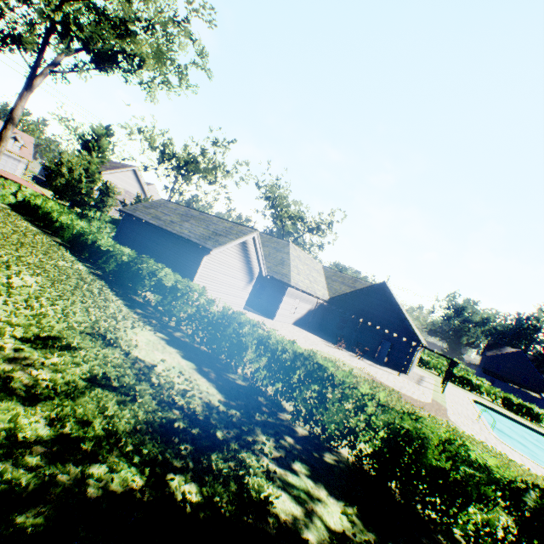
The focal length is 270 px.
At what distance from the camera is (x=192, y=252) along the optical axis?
15891 mm

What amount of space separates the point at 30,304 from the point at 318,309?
86.9ft

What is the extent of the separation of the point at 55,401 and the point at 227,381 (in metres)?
4.85

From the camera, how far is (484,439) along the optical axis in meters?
14.8

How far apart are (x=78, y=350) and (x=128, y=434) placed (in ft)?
8.00

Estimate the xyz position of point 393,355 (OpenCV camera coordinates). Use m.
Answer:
(12.06, 8.33, 27.08)

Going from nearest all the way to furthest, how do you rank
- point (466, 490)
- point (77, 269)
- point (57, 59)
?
point (466, 490) < point (77, 269) < point (57, 59)

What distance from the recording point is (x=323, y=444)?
7.07 m

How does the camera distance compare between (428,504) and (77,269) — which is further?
(77,269)

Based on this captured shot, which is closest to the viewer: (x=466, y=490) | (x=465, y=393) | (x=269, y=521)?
(x=269, y=521)

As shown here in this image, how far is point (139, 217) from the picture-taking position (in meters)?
19.4

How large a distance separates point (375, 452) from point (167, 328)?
767 cm

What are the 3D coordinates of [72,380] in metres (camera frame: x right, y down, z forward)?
(-3.21, 1.75, 4.38)

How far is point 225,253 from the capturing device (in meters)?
16.5

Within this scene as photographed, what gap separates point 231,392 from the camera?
7520 millimetres

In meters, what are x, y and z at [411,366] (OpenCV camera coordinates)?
(15.13, 10.26, 29.44)

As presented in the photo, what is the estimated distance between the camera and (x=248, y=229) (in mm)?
17203

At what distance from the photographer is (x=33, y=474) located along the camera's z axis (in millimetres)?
2750

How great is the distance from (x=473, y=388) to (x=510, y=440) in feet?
29.6

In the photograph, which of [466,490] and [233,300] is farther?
[233,300]

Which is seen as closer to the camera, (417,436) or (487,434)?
(417,436)

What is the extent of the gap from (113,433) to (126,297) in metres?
8.70

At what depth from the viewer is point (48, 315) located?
6.21 m
